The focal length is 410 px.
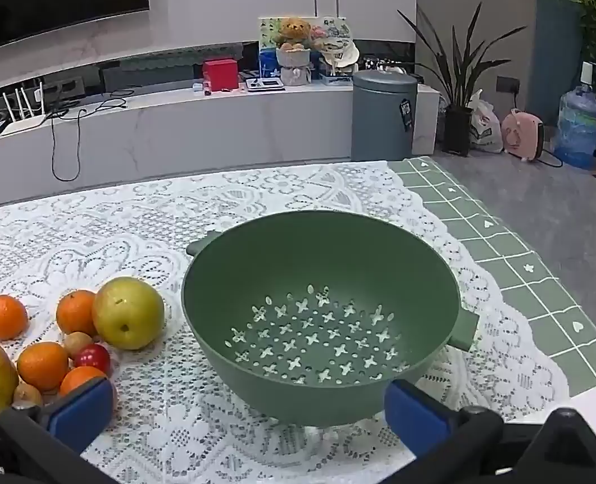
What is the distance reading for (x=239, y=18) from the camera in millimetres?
1650

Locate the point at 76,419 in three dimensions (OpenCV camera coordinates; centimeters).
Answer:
(-5.6, 4.4, 8.9)

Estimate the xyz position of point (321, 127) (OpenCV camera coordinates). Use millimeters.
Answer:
(104, -477, 1708)

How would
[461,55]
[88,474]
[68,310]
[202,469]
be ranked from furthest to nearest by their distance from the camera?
[461,55] > [68,310] > [202,469] > [88,474]

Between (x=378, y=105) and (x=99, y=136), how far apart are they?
3.579 ft

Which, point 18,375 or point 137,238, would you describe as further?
point 137,238

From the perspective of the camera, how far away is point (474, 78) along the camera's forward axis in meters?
1.752

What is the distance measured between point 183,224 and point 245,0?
1.499 meters

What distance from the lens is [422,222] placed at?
53.1 centimetres

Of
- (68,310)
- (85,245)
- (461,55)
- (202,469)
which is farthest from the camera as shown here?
(461,55)

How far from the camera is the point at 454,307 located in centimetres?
28.0

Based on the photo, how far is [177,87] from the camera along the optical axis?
5.720 feet

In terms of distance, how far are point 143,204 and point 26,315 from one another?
261mm

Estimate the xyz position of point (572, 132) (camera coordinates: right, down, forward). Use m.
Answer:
(1.508, -0.627, 1.893)

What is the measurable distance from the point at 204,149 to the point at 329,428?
1525 mm

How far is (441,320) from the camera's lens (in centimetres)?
29.4

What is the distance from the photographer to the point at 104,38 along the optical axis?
1547 millimetres

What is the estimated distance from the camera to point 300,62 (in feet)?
5.559

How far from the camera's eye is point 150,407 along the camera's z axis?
29.1 cm

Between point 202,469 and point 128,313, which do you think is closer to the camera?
point 202,469

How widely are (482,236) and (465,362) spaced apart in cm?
22.5

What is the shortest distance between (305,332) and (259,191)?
0.936ft

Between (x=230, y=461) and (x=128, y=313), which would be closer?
(x=230, y=461)
